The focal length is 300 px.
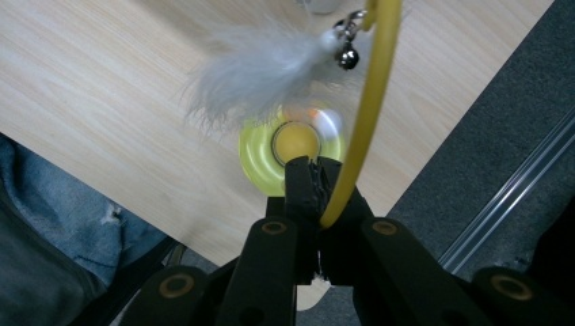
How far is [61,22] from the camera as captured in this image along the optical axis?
26.2cm

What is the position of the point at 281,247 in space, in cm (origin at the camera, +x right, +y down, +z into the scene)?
(-0.1, 1.9, 6.7)

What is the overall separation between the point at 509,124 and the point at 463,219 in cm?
34.1

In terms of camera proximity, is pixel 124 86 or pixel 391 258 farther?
pixel 124 86

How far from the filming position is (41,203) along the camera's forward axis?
13.02 inches

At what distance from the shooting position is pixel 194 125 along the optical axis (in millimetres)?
282

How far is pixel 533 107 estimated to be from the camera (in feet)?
3.054

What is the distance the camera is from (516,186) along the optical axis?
38.47 inches

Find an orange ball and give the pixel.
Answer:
(296, 141)

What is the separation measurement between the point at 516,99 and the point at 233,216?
1.031 meters

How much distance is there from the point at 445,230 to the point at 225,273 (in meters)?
1.112

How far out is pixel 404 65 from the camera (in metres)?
0.279

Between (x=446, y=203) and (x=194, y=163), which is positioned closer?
(x=194, y=163)

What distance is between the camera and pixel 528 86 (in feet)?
3.016

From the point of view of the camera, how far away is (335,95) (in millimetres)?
279

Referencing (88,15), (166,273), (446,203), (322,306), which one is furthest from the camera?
(322,306)

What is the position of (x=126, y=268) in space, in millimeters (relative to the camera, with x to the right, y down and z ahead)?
(-243, 160, 445)

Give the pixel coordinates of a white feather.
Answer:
(262, 72)

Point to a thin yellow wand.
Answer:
(369, 102)

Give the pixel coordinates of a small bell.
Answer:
[347, 57]

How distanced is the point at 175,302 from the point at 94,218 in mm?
341
